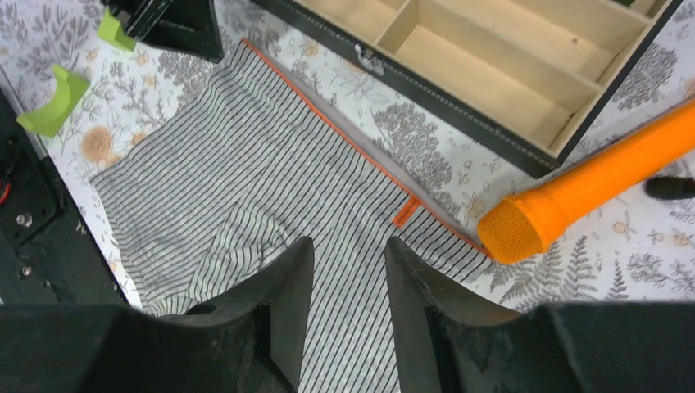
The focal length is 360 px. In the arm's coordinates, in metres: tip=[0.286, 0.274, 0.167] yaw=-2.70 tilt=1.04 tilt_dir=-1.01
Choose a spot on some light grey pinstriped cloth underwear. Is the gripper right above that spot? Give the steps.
Light grey pinstriped cloth underwear: pixel (247, 178)
Where the gripper would land: (387, 249)
Error right in the image ≈ -0.134 m
Error up in the image ≈ 0.069 m
Image right, in the arm's axes = (cos(yaw), sin(yaw)) = (cos(-2.70), sin(-2.70)) = (-0.904, -0.427)
Image up, in the arm's axes = (-sin(yaw), cos(yaw)) = (0.427, -0.904)
Move = error right × image right + error up × image up = -0.134 × (-0.904, -0.427) + 0.069 × (0.427, -0.904) = (0.151, -0.005) m
Target = tip + move = (0.286, 0.274) + (0.151, -0.005) = (0.437, 0.269) m
Length of the move = √(0.151² + (-0.005)²) = 0.151 m
Lined up (within 0.02 m)? 0.151 ≥ 0.02, so no
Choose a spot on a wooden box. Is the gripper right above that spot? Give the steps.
Wooden box: pixel (515, 65)
Where the gripper would land: (387, 249)
Error right in the image ≈ 0.110 m
Error up in the image ≈ 0.148 m
Image right, in the arm's axes = (cos(yaw), sin(yaw)) = (cos(-2.70), sin(-2.70)) = (-0.904, -0.427)
Image up, in the arm's axes = (-sin(yaw), cos(yaw)) = (0.427, -0.904)
Move = error right × image right + error up × image up = 0.110 × (-0.904, -0.427) + 0.148 × (0.427, -0.904) = (-0.036, -0.181) m
Target = tip + move = (0.286, 0.274) + (-0.036, -0.181) = (0.250, 0.093) m
Length of the move = √((-0.036)² + (-0.181)²) = 0.185 m
Lined up (within 0.02 m)? 0.185 ≥ 0.02, so no
